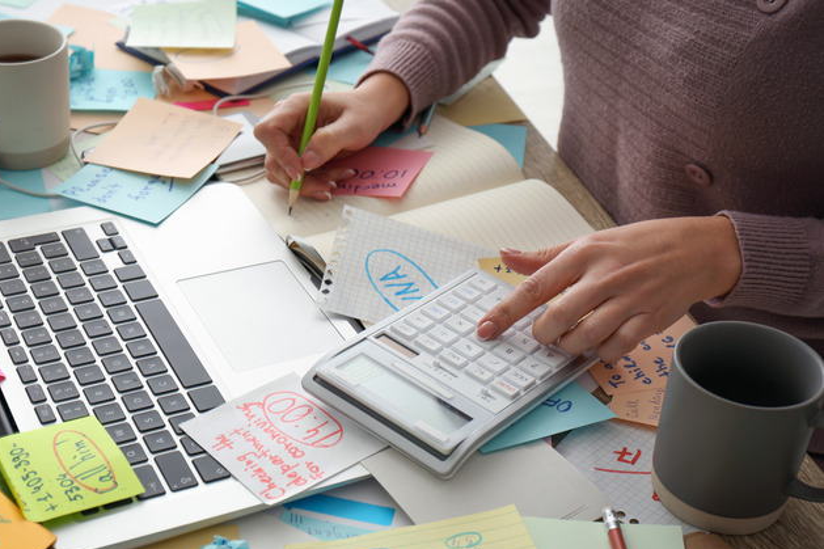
distance the laptop keyboard at (98, 347) to the lined notebook page at (495, 219):
316 millimeters
viewer distance to the lined notebook page at (495, 219):
1018 millimeters
Euclidean the green sticky note at (63, 468)–the calculator at (442, 375):
235 millimeters
the laptop keyboard range from camera:
879 millimeters
the green sticky note at (63, 468) camera depth:
789 millimeters
